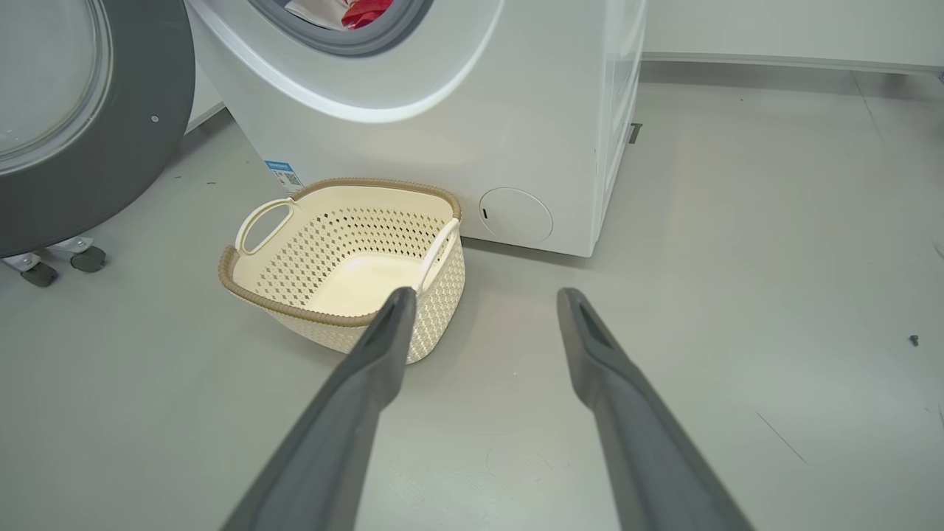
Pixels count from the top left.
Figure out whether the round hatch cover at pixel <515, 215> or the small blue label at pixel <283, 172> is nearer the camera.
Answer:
The round hatch cover sits closer.
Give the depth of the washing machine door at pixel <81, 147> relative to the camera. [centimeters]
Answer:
Estimated at 38.3 centimeters.
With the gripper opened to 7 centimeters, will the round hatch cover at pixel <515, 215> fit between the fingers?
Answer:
No.
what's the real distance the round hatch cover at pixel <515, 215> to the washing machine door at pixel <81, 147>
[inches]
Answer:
The distance is about 20.3 inches.
